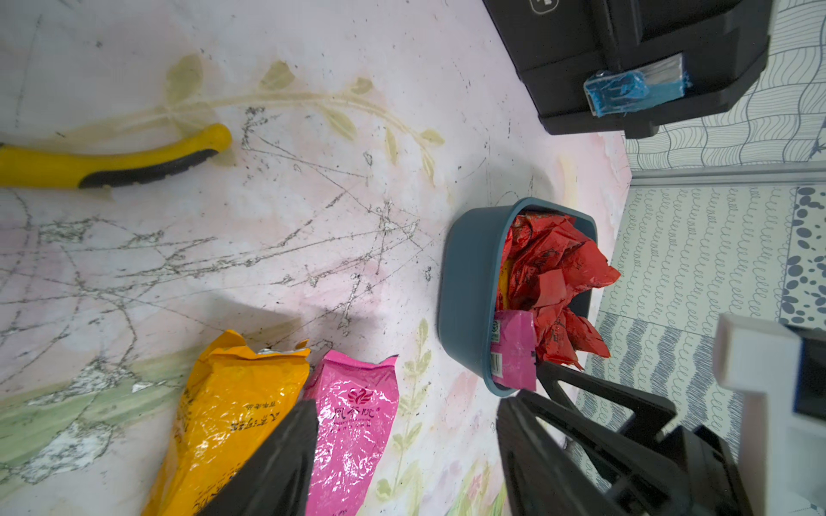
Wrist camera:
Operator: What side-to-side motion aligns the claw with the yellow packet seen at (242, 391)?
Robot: Left 8.1 centimeters
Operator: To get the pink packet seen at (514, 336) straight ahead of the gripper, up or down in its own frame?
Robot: Down
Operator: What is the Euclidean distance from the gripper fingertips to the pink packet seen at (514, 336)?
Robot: 14.9 centimeters
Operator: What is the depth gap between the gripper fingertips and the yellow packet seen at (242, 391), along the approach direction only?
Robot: 3.5 centimeters
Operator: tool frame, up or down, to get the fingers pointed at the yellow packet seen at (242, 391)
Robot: Down
